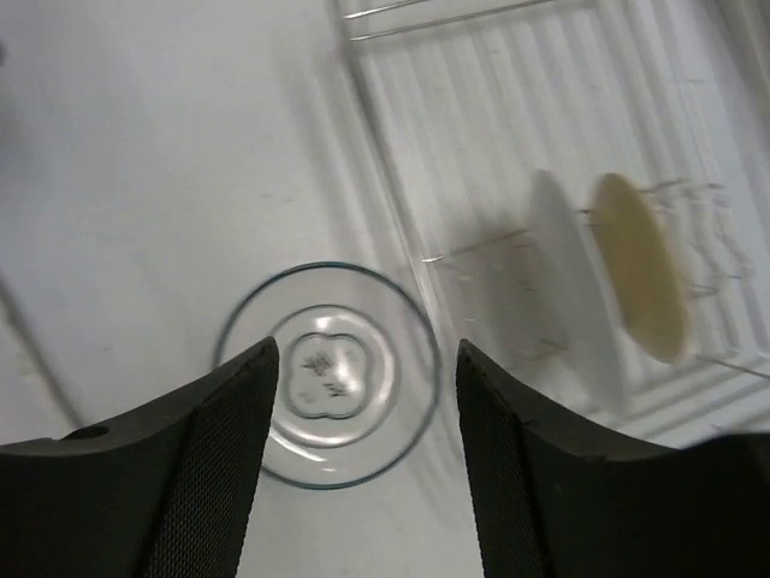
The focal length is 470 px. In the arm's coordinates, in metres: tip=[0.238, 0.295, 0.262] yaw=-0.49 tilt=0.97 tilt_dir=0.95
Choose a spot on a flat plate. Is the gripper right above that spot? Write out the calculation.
Flat plate: at (324, 361)
Going straight down, the gripper lands at: (323, 337)
Gap right in the picture ≈ 0.002 m
Gap up in the picture ≈ -0.021 m
Picture right, in the arm's axes = (cos(yaw), sin(yaw)) = (cos(-0.49), sin(-0.49)) = (0.882, -0.471)
Picture up, in the arm's axes = (-sin(yaw), cos(yaw)) = (0.471, 0.882)
Move = gap right × picture right + gap up × picture up = 0.002 × (0.882, -0.471) + (-0.021) × (0.471, 0.882) = (-0.008, -0.019) m
Target = tip + move = (0.238, 0.295) + (-0.008, -0.019) = (0.230, 0.276) m
Distance to move = √((-0.008)² + (-0.019)²) = 0.021 m
Lined up (within 0.02 m)? 0.021 ≥ 0.02, so no
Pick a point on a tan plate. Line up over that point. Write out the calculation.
Tan plate: at (639, 265)
Going straight down, the gripper lands at: (323, 337)
Gap right in the picture ≈ 0.196 m
Gap up in the picture ≈ 0.048 m
Picture right, in the arm's axes = (cos(yaw), sin(yaw)) = (cos(-0.49), sin(-0.49)) = (0.882, -0.471)
Picture up, in the arm's axes = (-sin(yaw), cos(yaw)) = (0.471, 0.882)
Move = gap right × picture right + gap up × picture up = 0.196 × (0.882, -0.471) + 0.048 × (0.471, 0.882) = (0.195, -0.050) m
Target = tip + move = (0.238, 0.295) + (0.195, -0.050) = (0.433, 0.245) m
Distance to move = √(0.195² + (-0.050)²) = 0.201 m
Lined up to begin with (within 0.02 m)? 0.201 ≥ 0.02, so no
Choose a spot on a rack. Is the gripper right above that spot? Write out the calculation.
Rack: at (481, 72)
Going straight down, the gripper lands at: (323, 337)
Gap right in the picture ≈ 0.140 m
Gap up in the picture ≈ 0.240 m
Picture right, in the arm's axes = (cos(yaw), sin(yaw)) = (cos(-0.49), sin(-0.49)) = (0.882, -0.471)
Picture up, in the arm's axes = (-sin(yaw), cos(yaw)) = (0.471, 0.882)
Move = gap right × picture right + gap up × picture up = 0.140 × (0.882, -0.471) + 0.240 × (0.471, 0.882) = (0.237, 0.146) m
Target = tip + move = (0.238, 0.295) + (0.237, 0.146) = (0.475, 0.441) m
Distance to move = √(0.237² + 0.146²) = 0.278 m
Lined up (within 0.02 m)? 0.278 ≥ 0.02, so no
